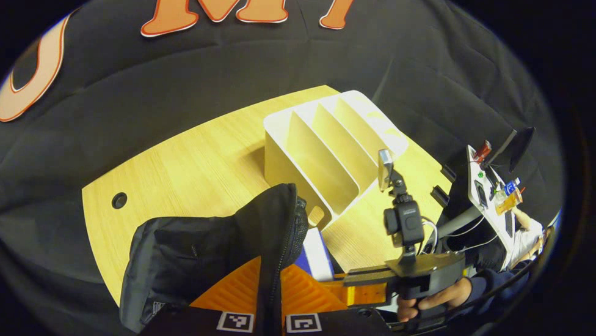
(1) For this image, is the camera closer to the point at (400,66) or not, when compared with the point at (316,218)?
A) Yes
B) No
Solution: B
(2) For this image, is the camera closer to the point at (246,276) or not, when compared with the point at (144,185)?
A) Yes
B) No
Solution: A
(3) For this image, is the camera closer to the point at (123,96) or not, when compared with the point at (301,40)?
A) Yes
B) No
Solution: A
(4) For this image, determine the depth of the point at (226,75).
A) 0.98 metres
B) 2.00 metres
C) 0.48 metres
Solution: C
